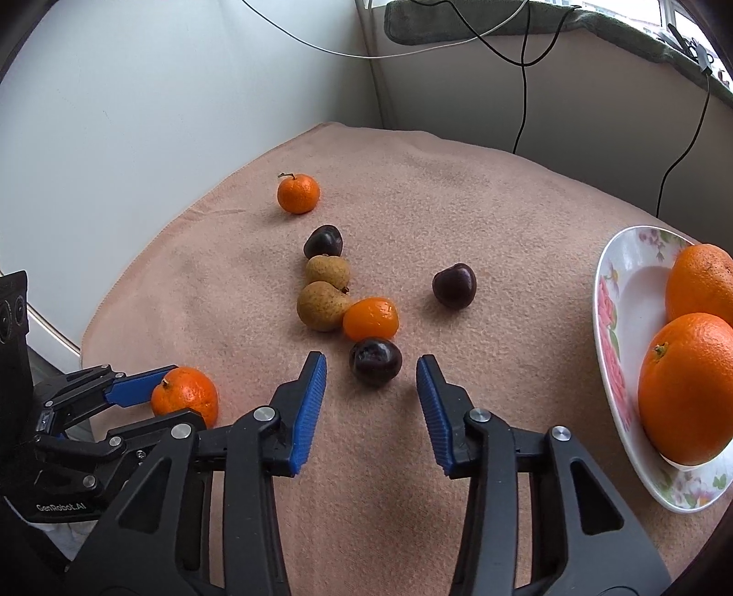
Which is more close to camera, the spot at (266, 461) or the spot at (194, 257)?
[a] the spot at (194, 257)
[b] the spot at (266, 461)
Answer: [b]
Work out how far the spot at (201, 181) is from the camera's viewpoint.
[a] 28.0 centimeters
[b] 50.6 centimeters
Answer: [a]
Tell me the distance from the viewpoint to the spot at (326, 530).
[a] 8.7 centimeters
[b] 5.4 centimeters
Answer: [a]
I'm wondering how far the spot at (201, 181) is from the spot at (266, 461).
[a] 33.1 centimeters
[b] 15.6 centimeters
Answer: [a]
